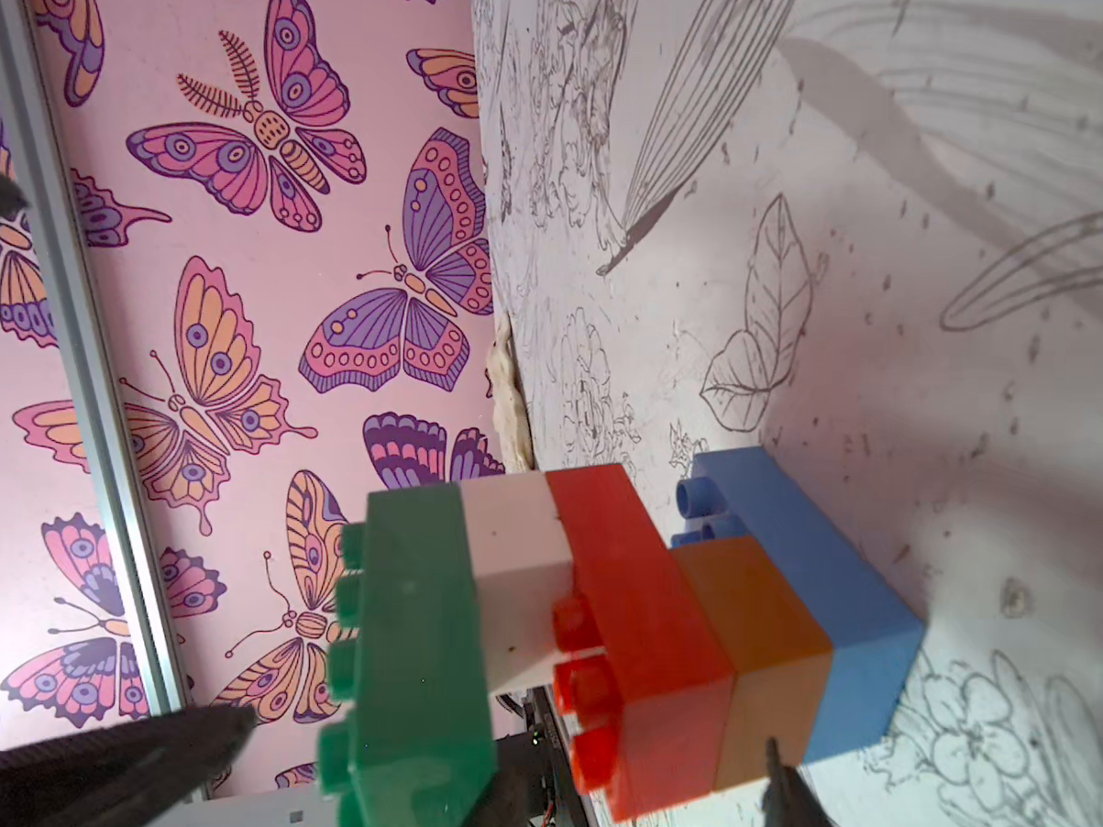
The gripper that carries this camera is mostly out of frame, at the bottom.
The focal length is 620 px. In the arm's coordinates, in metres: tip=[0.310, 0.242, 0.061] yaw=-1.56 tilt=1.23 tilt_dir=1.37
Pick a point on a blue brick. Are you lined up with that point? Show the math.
Blue brick: at (738, 481)
Going straight down, the gripper lands at: (935, 720)
Error right in the image ≈ -0.053 m
Error up in the image ≈ 0.030 m
Image right, in the arm's axes = (cos(yaw), sin(yaw)) = (cos(-1.56), sin(-1.56)) = (0.011, -1.000)
Image up, in the arm's axes = (-sin(yaw), cos(yaw)) = (1.000, 0.011)
Move = error right · image right + error up · image up = -0.053 · (0.011, -1.000) + 0.030 · (1.000, 0.011) = (0.029, 0.053) m
Goal = tip + move = (0.310, 0.242) + (0.029, 0.053) = (0.339, 0.295) m
Length of the move = √(0.029² + 0.053²) = 0.060 m
Lined up (within 0.02 m)? 0.060 ≥ 0.02, so no
